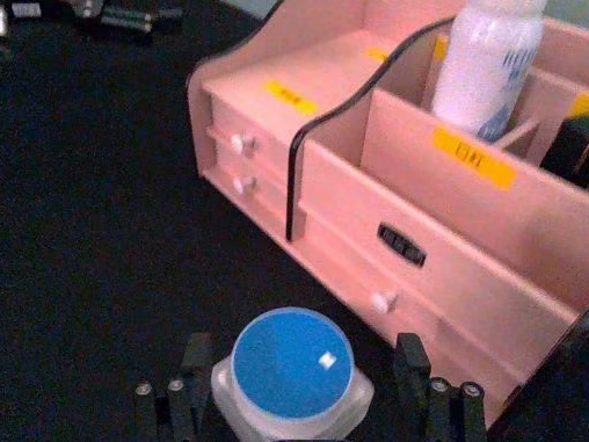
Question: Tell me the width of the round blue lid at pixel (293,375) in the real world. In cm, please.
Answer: 5.1 cm

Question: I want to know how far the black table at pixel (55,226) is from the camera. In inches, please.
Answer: 13.2 in

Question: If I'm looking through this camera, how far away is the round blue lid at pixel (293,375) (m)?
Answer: 0.197 m

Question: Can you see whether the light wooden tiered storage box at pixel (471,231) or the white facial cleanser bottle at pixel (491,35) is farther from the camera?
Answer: the light wooden tiered storage box

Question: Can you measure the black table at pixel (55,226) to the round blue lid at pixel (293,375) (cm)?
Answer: 23.0 cm

